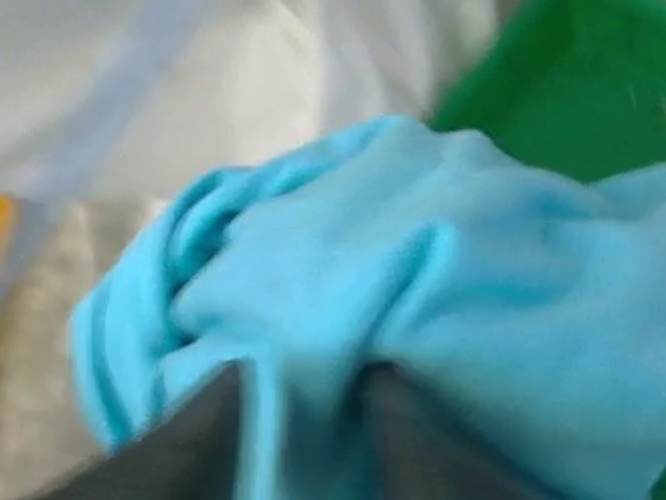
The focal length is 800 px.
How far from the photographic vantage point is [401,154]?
0.163 m

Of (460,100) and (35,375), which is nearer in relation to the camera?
(460,100)

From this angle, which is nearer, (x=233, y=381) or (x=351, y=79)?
(x=233, y=381)

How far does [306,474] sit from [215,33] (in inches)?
13.14

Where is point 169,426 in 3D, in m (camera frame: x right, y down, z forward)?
(-0.022, 0.024, 0.106)

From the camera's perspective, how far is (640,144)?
44.1 centimetres

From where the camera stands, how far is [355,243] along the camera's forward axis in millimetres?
144

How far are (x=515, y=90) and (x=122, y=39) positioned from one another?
216 mm

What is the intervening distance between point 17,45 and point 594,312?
30.7 centimetres

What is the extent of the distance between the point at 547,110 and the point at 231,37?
186 mm

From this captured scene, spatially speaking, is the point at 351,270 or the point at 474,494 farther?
the point at 351,270

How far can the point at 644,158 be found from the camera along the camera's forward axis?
17.24 inches

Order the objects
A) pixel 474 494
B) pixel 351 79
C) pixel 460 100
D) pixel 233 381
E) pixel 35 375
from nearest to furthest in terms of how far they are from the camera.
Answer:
pixel 474 494, pixel 233 381, pixel 351 79, pixel 460 100, pixel 35 375

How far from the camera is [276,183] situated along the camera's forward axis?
171mm

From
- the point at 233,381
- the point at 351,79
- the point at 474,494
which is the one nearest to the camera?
the point at 474,494

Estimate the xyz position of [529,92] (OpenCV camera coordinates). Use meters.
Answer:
(0.114, -0.091, 0.466)

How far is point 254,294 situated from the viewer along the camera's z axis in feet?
0.475

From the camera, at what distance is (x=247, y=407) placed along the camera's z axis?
0.430ft

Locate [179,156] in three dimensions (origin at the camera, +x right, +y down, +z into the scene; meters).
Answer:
(-0.085, -0.051, 0.442)

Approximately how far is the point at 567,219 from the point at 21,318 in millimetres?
508

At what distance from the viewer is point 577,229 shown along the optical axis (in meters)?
0.149

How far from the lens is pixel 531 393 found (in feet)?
0.425
